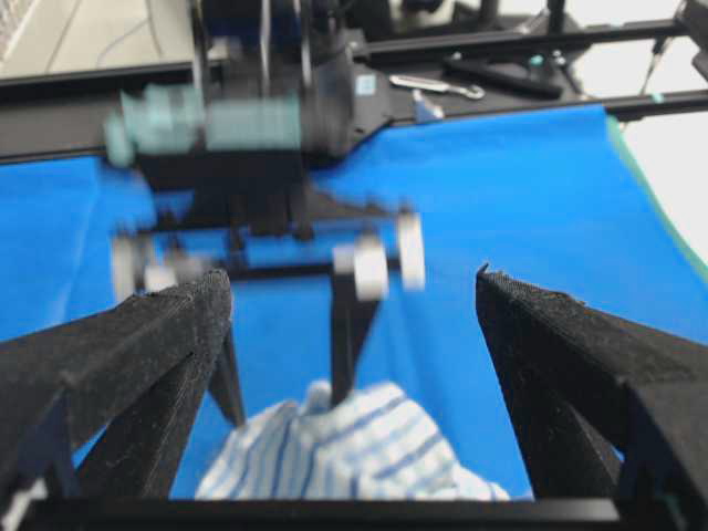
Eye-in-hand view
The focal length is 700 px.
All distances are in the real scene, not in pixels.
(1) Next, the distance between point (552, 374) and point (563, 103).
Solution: 69.7 cm
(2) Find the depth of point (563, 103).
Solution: 75.4 cm
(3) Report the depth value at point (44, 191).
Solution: 69.7 cm
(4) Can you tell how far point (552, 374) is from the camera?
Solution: 11.4 cm
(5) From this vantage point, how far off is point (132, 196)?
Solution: 68.4 cm
